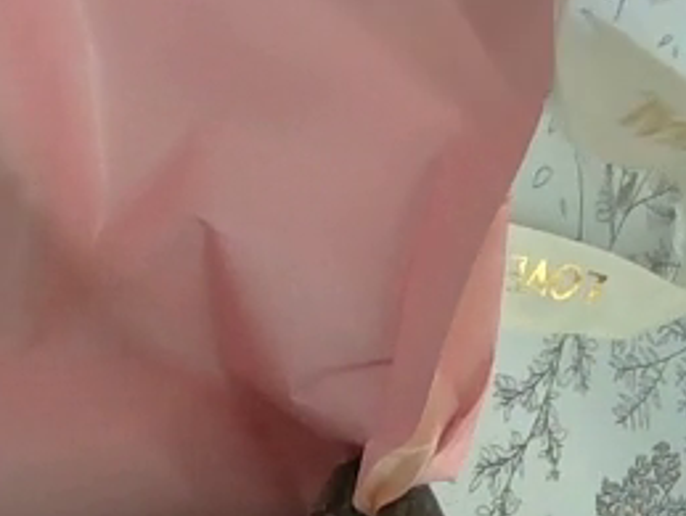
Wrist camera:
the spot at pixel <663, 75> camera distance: 0.31 metres
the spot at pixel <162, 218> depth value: 0.15 metres
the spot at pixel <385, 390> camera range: 0.14 metres
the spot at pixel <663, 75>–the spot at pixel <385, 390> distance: 0.21 metres
